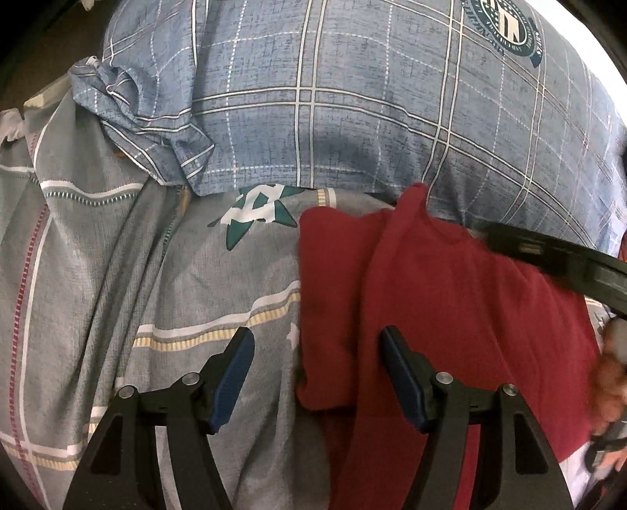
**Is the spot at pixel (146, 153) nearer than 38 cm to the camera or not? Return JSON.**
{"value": true}

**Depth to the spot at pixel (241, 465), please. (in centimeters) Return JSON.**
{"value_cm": 9.5}

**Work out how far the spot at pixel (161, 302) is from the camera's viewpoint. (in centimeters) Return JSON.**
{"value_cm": 15.6}

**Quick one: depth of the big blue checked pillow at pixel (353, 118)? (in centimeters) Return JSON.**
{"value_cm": 20.3}

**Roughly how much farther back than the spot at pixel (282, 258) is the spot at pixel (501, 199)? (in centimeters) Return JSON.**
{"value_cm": 5.8}

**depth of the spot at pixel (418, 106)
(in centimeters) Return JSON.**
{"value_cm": 19.4}

